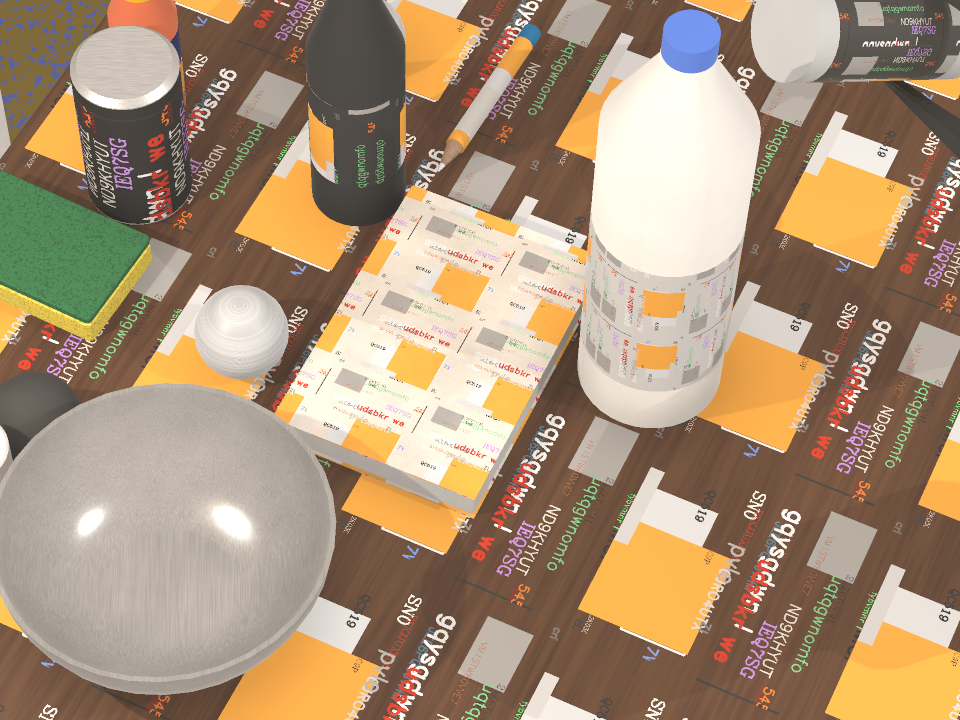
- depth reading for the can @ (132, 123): 5 feet
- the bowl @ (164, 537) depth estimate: 5 feet
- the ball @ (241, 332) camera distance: 5 feet
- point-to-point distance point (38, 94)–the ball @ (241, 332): 4 feet
